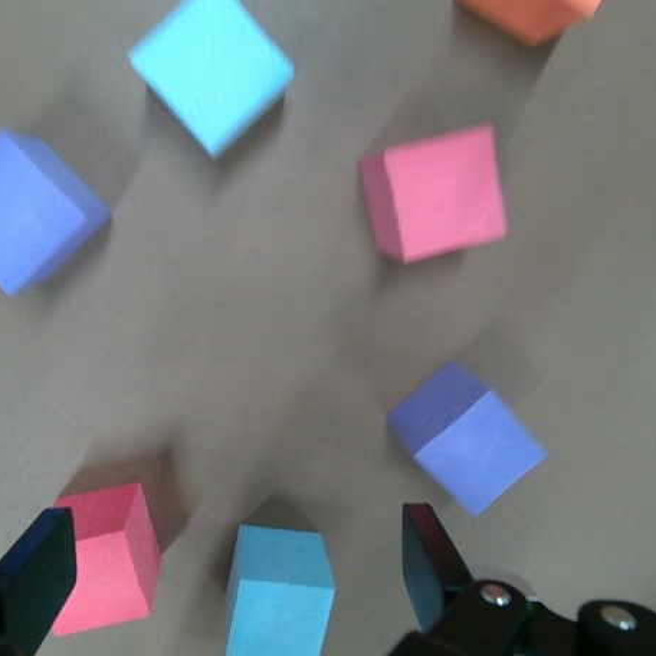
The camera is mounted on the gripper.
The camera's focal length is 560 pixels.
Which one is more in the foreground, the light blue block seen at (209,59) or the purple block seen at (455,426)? light blue block
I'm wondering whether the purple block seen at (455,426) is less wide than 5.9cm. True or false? False
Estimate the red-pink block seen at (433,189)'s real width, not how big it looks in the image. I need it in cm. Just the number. 7.7
